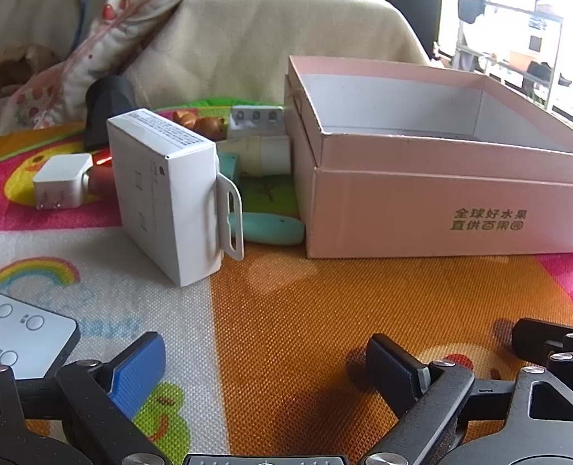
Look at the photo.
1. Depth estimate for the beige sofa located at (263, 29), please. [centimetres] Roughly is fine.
About 41 centimetres
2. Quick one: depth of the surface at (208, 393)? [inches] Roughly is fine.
About 6 inches
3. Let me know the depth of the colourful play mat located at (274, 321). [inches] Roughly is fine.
About 7 inches
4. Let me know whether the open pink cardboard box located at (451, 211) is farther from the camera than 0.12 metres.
Yep
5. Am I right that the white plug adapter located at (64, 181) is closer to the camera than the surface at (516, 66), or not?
Yep
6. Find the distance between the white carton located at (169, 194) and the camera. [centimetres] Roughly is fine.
About 16 centimetres
